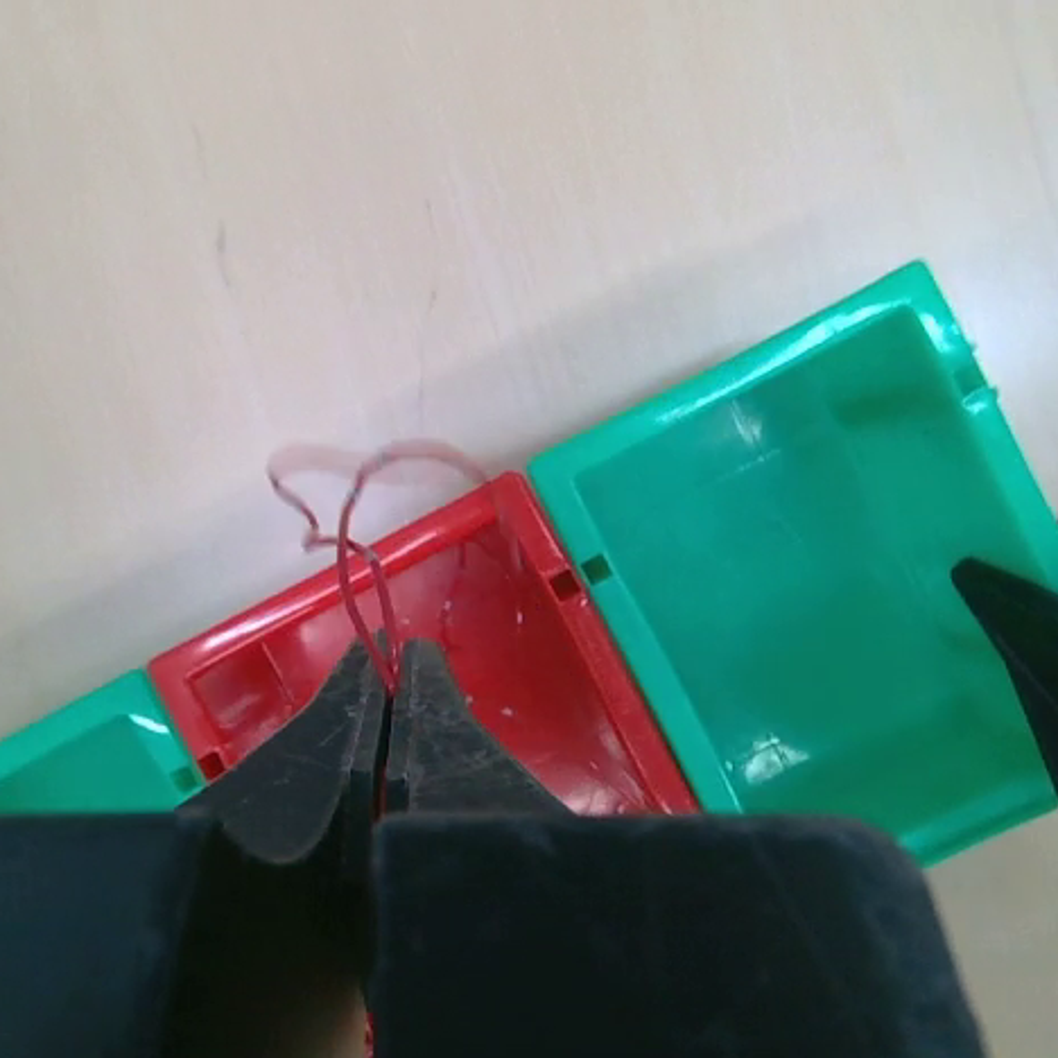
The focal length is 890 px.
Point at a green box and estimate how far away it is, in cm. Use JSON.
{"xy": [767, 525], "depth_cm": 31.7}
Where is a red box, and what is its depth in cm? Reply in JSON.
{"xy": [541, 672], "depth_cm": 32.2}
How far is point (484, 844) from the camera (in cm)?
3.4
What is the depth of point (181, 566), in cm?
32.9
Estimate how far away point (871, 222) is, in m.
0.309
